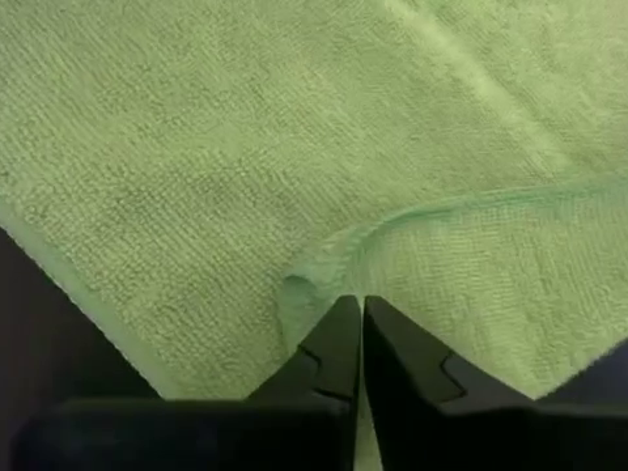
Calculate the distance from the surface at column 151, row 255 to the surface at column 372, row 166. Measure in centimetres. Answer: approximately 6.8 centimetres
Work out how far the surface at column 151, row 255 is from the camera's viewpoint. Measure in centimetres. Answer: approximately 11.3 centimetres
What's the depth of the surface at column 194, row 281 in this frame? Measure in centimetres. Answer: approximately 11.3 centimetres
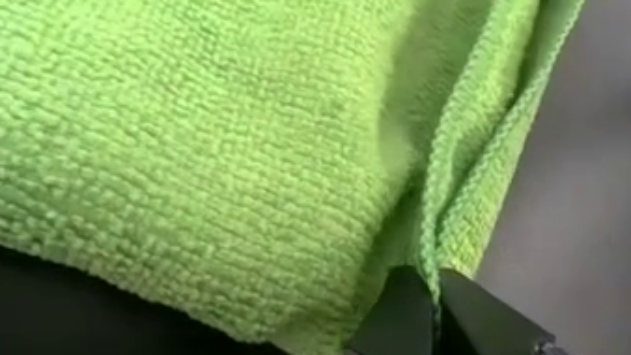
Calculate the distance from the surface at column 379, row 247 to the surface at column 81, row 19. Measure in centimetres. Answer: approximately 6.0 centimetres
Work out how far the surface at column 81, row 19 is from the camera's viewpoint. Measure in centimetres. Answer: approximately 9.3 centimetres
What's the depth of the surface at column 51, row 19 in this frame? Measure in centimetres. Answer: approximately 9.1 centimetres
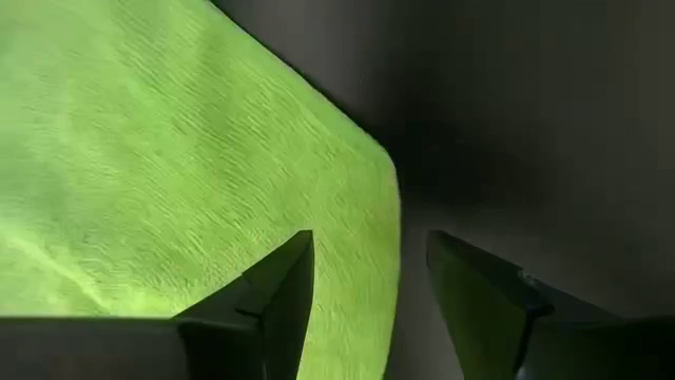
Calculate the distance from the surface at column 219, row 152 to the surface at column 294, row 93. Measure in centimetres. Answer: approximately 3.7 centimetres
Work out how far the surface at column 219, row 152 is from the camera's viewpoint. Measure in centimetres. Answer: approximately 13.2 centimetres
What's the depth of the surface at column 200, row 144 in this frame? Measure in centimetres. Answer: approximately 13.1 centimetres
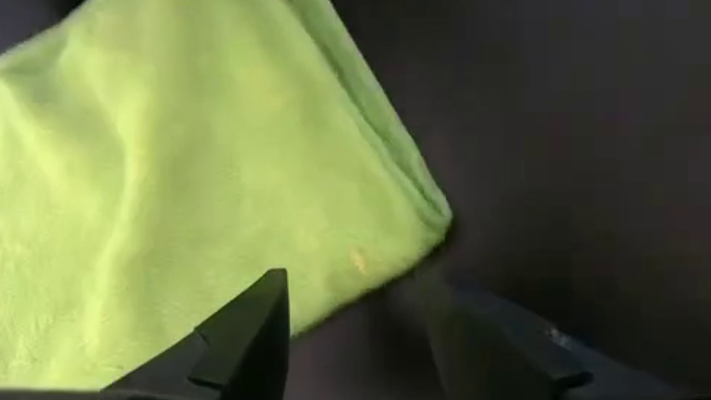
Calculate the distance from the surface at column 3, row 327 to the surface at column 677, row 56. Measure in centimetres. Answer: approximately 23.8 centimetres
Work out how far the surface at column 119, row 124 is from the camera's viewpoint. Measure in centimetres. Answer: approximately 16.2 centimetres
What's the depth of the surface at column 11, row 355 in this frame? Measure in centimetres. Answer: approximately 16.3 centimetres
